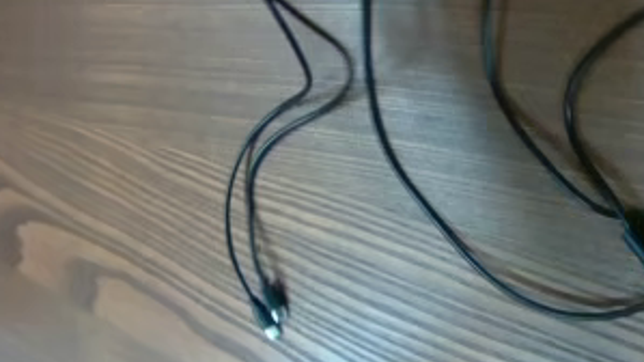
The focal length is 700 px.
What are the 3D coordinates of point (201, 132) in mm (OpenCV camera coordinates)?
(-75, -30, 468)

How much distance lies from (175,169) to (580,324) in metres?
0.30

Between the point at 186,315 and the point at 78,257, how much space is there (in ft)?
0.46

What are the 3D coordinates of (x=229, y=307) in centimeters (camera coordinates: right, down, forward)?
(-5.9, 8.3, 46.2)

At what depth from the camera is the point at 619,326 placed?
0.28 m

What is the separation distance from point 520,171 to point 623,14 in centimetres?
7.9

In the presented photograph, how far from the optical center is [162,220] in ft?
1.66

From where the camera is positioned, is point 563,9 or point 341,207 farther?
point 341,207

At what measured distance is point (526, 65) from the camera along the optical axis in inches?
12.17

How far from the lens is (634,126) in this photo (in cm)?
27.7

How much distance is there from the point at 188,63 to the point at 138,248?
0.14 meters

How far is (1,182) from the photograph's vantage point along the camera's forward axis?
0.67 metres

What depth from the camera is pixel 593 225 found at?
290 mm

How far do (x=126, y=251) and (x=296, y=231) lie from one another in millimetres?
182

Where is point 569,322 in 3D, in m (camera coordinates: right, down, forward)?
(0.111, 0.063, 0.299)

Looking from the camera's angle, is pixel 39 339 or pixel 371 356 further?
pixel 39 339

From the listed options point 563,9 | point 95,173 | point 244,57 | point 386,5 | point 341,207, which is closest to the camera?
point 563,9

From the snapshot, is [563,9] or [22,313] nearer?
[563,9]

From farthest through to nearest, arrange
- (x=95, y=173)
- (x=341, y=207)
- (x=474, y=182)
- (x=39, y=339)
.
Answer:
(x=39, y=339)
(x=95, y=173)
(x=341, y=207)
(x=474, y=182)

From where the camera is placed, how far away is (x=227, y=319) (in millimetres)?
465

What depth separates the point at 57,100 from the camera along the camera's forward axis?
23.20 inches

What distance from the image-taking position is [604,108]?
0.28m
